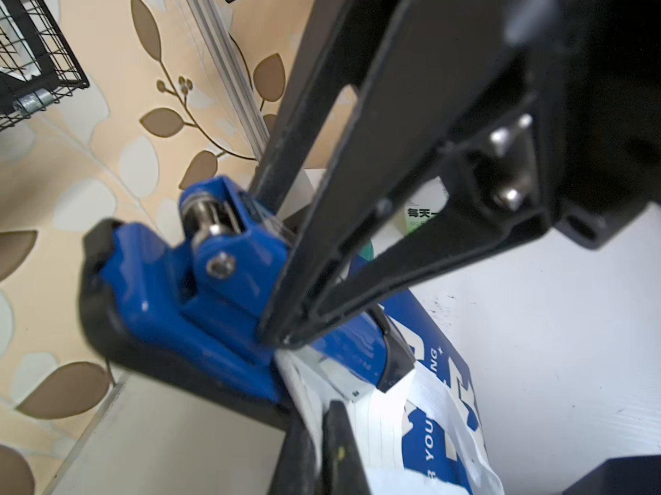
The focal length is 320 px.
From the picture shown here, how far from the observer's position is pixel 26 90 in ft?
0.709

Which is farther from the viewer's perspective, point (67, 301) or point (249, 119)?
point (249, 119)

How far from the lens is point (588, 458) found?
27.3 cm

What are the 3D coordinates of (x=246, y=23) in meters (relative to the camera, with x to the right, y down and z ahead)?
(-0.155, -0.388, 0.565)

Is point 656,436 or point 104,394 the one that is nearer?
point 656,436

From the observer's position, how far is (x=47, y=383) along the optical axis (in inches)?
14.82

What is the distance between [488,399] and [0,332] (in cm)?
52.1

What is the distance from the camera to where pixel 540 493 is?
0.266 m

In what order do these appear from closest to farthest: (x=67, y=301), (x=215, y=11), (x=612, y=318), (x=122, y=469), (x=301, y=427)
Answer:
(x=301, y=427)
(x=612, y=318)
(x=122, y=469)
(x=67, y=301)
(x=215, y=11)

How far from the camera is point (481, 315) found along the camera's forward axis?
1.223 feet

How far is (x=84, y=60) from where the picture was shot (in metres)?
0.391

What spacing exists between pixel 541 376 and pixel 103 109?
0.606 meters

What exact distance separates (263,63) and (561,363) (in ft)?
2.125

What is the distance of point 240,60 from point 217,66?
48 mm

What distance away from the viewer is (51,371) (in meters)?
0.379

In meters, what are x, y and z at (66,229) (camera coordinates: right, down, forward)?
(-0.334, -0.021, 0.385)

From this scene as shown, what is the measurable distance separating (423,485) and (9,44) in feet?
1.161

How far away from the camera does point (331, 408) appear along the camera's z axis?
0.089 metres

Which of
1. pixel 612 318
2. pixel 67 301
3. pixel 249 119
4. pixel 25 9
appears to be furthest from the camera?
pixel 249 119

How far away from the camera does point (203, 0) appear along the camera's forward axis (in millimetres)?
531

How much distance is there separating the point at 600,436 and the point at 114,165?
0.617m

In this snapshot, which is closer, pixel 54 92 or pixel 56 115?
pixel 54 92

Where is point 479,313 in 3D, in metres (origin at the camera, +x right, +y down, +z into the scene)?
(0.173, 0.071, 0.374)
